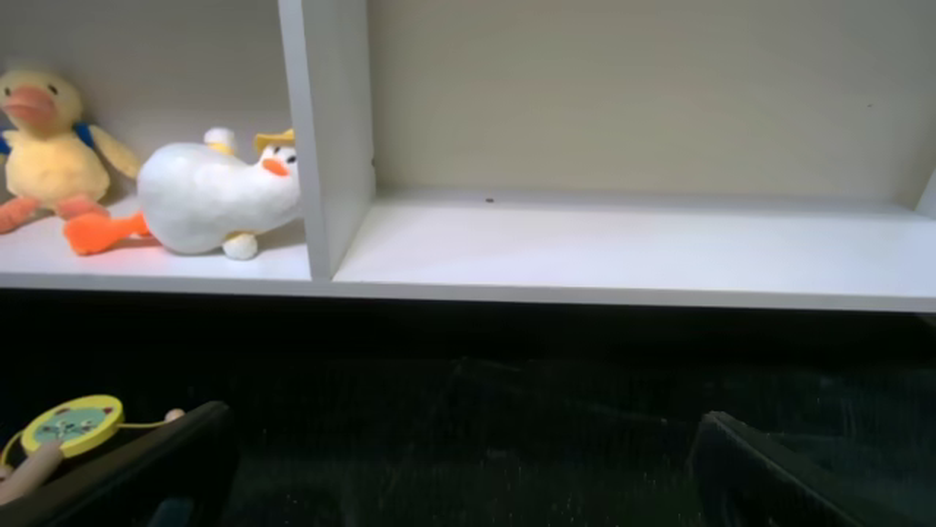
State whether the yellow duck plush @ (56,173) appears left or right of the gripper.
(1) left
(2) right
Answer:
1
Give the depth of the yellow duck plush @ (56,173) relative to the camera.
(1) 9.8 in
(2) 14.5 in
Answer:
2
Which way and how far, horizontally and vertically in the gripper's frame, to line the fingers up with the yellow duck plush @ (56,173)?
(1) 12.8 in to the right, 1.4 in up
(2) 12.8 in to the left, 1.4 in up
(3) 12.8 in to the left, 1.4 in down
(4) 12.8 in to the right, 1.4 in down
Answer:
3
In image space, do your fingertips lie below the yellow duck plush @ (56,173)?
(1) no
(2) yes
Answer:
2
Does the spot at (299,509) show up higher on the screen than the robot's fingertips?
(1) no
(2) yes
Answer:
1
